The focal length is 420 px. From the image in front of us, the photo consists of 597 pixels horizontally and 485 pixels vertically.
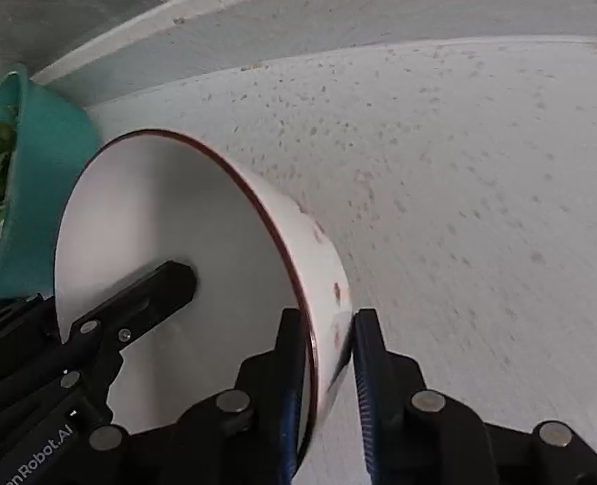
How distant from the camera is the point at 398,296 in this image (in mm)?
187

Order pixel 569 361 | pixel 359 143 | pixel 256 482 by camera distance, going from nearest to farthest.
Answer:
1. pixel 256 482
2. pixel 569 361
3. pixel 359 143

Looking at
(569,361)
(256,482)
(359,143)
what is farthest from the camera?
(359,143)

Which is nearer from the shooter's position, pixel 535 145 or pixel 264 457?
pixel 264 457

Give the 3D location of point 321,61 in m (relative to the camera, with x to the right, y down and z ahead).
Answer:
(0.012, -0.101, 0.219)

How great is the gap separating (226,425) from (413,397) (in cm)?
3.8

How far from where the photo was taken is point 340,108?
21.0 centimetres

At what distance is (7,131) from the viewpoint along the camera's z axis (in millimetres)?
286

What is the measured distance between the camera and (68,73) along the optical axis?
26.8 cm

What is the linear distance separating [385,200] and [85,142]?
0.245m

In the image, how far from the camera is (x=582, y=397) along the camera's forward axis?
0.450ft

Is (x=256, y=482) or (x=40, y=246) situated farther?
(x=40, y=246)

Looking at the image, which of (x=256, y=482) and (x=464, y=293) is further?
(x=464, y=293)

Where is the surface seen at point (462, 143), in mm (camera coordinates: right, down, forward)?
(74, -44, 174)

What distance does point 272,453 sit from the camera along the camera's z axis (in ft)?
0.239

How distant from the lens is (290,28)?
19.0cm

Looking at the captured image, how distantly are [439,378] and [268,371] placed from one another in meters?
0.109

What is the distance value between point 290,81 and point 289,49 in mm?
20

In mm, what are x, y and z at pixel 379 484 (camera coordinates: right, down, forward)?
(15, 47, 69)

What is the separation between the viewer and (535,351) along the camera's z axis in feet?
0.496

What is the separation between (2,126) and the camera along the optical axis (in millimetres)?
291

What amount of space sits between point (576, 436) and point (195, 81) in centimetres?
28.7

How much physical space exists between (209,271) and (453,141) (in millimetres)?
122
